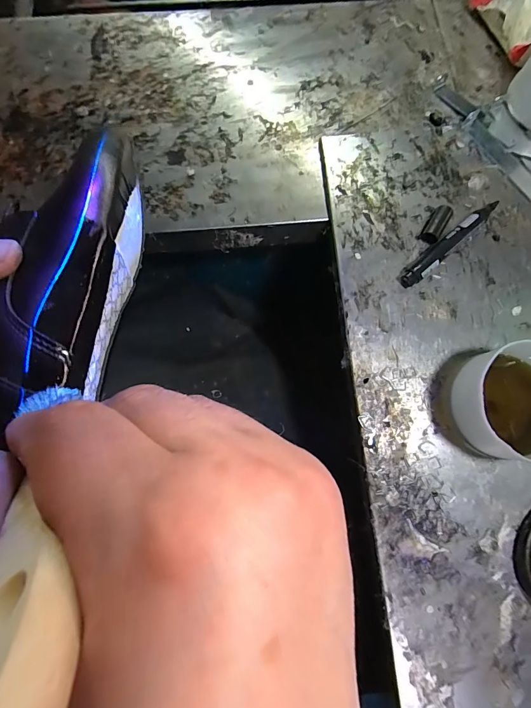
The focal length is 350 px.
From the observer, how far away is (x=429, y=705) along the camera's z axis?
27.4 cm

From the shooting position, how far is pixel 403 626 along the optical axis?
28.4cm

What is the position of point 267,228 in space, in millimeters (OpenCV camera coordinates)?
(2, -133, 372)

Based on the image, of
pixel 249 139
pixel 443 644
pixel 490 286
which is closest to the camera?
pixel 443 644

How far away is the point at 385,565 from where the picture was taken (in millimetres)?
293

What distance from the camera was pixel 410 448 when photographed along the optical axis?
0.312 meters

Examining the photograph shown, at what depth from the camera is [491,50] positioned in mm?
413

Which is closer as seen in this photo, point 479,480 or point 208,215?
point 479,480

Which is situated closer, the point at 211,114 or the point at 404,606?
the point at 404,606

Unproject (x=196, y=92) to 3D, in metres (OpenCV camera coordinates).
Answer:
(-0.078, -0.297, 0.399)

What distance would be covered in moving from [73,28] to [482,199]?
0.515 metres

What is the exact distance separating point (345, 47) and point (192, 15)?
0.630ft

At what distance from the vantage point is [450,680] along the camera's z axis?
0.907ft

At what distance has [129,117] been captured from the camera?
39.1cm

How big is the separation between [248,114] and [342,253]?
19.7cm

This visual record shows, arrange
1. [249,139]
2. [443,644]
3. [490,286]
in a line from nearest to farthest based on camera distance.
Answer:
[443,644] < [490,286] < [249,139]

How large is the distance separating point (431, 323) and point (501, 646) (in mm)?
269

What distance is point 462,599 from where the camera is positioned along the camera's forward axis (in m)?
0.287

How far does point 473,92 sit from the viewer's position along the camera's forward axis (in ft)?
1.305

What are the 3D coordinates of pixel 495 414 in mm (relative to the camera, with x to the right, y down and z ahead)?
(196, 52, 300)

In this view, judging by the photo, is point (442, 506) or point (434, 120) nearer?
point (442, 506)

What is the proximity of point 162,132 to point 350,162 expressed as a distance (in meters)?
0.207

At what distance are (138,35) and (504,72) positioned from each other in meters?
0.430
